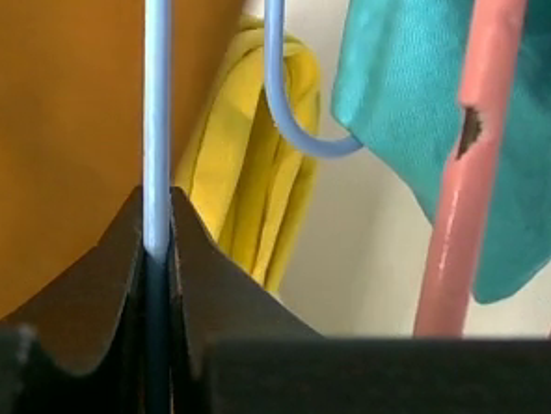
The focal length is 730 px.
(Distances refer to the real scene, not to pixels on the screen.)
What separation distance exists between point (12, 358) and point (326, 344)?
0.01 m

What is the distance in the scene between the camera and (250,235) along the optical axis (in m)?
0.33

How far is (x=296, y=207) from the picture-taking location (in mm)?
350

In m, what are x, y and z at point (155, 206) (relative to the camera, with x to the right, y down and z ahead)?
(-0.021, 0.000, 0.128)

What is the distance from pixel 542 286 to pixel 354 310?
0.346 feet

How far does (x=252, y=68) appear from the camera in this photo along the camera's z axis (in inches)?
12.34

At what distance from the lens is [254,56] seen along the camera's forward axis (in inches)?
12.35

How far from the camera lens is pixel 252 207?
0.33m

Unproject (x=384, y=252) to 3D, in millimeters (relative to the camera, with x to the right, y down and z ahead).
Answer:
(62, 25, 449)

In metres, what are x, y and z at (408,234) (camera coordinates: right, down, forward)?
(0.076, 0.014, 0.444)

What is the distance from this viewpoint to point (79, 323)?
0.08 metres

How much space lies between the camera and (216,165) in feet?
1.03

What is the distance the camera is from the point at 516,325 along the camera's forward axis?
1.302ft

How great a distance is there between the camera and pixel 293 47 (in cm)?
32.0
